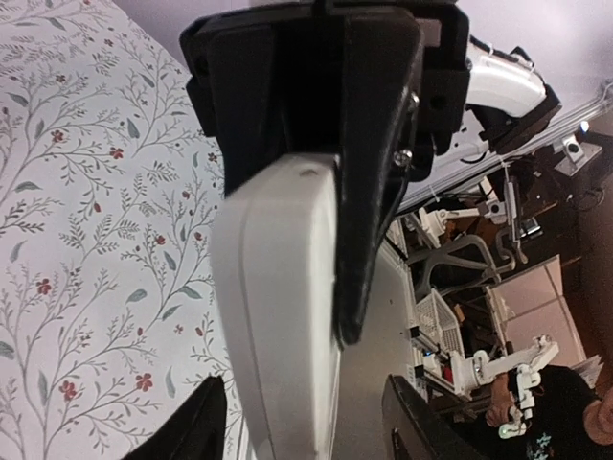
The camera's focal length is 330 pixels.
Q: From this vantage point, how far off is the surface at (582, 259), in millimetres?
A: Its depth is about 3937 mm.
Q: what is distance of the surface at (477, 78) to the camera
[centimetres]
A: The surface at (477, 78) sits about 22.5 cm away.
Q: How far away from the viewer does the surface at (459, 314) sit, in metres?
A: Approximately 2.955 m.
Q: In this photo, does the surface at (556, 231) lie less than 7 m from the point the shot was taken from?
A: Yes
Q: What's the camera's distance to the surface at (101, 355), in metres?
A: Maybe 0.230 m.
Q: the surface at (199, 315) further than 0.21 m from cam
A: Yes
